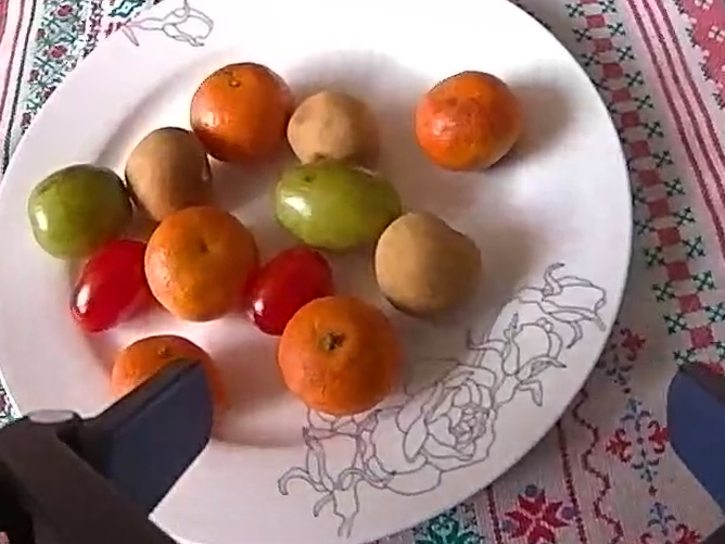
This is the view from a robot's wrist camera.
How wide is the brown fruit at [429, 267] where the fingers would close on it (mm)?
29 millimeters
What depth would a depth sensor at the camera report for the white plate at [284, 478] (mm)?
202 millimeters
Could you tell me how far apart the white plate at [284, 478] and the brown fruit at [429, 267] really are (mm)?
69 millimeters
